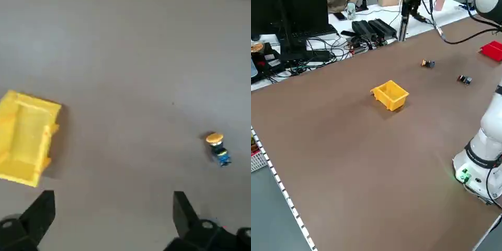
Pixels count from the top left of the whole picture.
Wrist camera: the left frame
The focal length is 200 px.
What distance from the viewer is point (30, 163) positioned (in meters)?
0.489

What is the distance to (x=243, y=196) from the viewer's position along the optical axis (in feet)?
1.771

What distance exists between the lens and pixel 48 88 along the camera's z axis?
458 millimetres

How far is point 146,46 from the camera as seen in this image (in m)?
0.445

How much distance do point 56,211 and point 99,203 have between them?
0.115 meters

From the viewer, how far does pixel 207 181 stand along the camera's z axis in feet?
1.726

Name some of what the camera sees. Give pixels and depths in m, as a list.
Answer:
- orange-topped bottle (216, 148): 0.482 m
- yellow box (20, 138): 0.479 m

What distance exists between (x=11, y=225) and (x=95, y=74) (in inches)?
15.53

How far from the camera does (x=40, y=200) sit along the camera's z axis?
12.1 centimetres

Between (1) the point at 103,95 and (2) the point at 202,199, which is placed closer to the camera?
(1) the point at 103,95

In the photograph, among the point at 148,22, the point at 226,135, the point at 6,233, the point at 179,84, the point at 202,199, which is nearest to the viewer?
the point at 6,233

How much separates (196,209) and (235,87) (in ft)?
1.091

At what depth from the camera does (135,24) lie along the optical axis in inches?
17.10

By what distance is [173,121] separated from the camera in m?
0.487

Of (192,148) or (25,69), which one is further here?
(192,148)

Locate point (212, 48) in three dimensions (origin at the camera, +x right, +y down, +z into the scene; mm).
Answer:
(195, -172, 451)

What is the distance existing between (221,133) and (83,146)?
0.340 m

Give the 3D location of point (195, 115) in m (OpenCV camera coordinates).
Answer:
(0.167, -0.023, 0.486)
